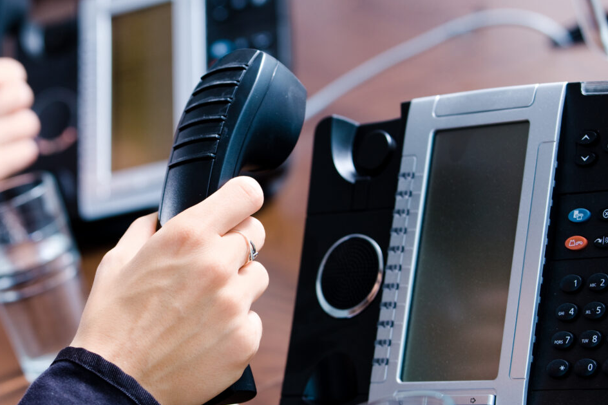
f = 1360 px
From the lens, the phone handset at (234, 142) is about 67 centimetres away.
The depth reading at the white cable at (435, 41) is 91 centimetres.
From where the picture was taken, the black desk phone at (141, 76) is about 96 centimetres away.
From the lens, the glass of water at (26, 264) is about 87 centimetres away.
